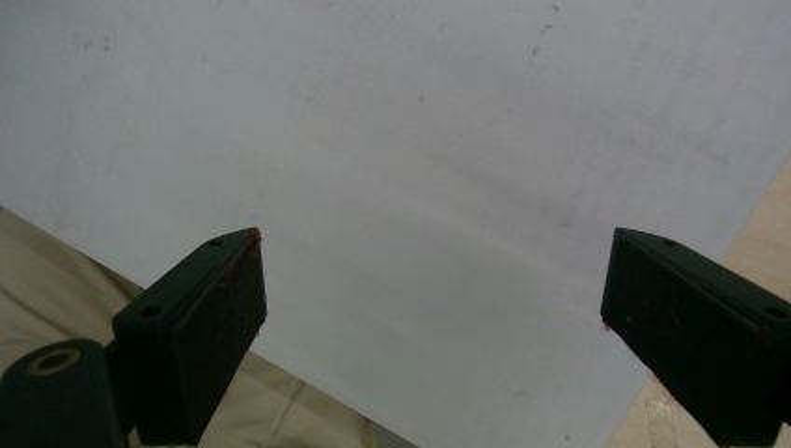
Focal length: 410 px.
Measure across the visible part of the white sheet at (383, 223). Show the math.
Actual size ≈ 40.1 cm
Edges: (32, 223), (741, 223)
Apparent size = 741 - 32 = 709 px
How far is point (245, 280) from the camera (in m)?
0.086
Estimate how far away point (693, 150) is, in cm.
18.3
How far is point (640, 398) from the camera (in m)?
0.211
